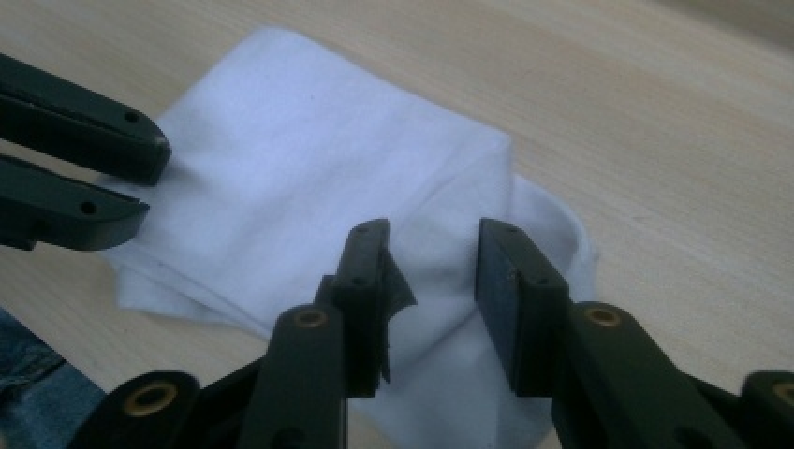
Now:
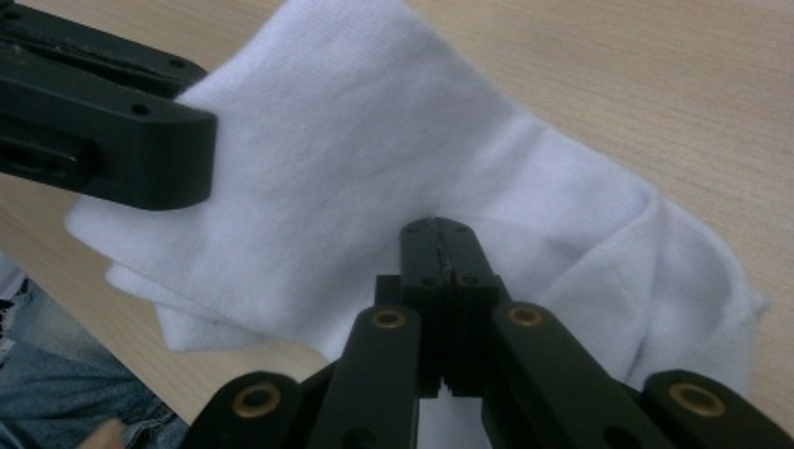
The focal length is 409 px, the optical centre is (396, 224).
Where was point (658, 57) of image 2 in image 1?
[501, 65]
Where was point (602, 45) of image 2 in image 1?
[463, 51]
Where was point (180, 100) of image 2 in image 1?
moved
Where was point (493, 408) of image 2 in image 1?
on the gripper
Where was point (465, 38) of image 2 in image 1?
[361, 30]
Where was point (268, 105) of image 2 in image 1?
moved
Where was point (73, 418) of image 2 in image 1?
out of view
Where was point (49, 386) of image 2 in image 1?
out of view
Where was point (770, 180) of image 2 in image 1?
[565, 162]
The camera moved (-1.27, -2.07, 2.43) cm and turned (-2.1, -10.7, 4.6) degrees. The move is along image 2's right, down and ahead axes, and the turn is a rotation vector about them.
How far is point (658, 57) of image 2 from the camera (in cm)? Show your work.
In image 1: (501, 65)
Lens distortion: small
With the camera's turn undone = (501, 65) rotated by (2.1, 10.7, -4.6) degrees = (575, 24)
Shift in x = 575 - 658 = -83 px
Pixels from centre = 575 - 396 = 179 px
Depth = (focal length · move right - pixels from centre · move ahead) / shift = (409 · (-1.27) - 179 · 2.43) / (-83) = (-519.43 - 434.97) / (-83) = -954.4 / (-83) = 11.5 cm
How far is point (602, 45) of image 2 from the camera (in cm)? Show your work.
In image 1: (463, 51)
Lens distortion: small
With the camera's turn undone = (463, 51) rotated by (2.1, 10.7, -4.6) degrees = (531, 16)
Shift in x = 531 - 602 = -71 px
Pixels from centre = 531 - 396 = 135 px
Depth = (focal length · move right - pixels from centre · move ahead) / shift = (409 · (-1.27) - 135 · 2.43) / (-71) = (-519.43 - 328.05) / (-71) = -847.48 / (-71) = 11.9 cm
